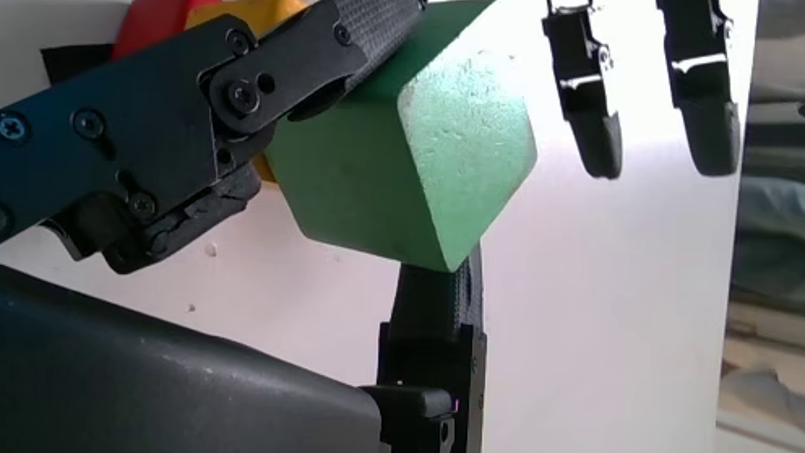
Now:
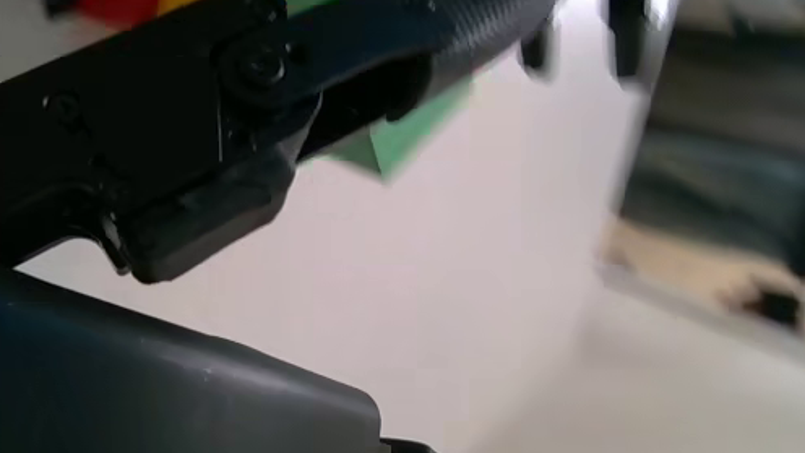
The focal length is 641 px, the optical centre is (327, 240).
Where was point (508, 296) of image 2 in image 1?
[618, 435]
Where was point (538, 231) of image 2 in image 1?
[640, 355]
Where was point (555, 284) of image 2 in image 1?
[673, 420]
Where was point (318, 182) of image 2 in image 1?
[376, 303]
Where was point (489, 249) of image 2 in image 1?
[586, 378]
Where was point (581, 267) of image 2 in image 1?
[700, 397]
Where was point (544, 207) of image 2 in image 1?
[642, 326]
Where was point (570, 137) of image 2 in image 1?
[658, 246]
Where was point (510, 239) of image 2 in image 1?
[609, 366]
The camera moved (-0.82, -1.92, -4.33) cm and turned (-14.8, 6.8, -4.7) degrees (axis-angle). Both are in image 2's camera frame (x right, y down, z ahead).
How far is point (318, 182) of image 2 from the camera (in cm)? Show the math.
Same point in image 1: (376, 303)
Lens distortion: small
Without the rotation = (376, 303) rotated by (14.8, -6.8, 4.7) degrees = (301, 137)
Parallax in y = 137 - 182 = -45 px
Pixels from centre = 137 - 240 = -103 px
Depth = (focal length × move down - pixels from centre × move ahead) / parallax = (641 × (-1.92) - (-103) × (-4.33)) / (-45) = (-1230.72 - 445.99) / (-45) = -1676.71 / (-45) = 37.3 cm
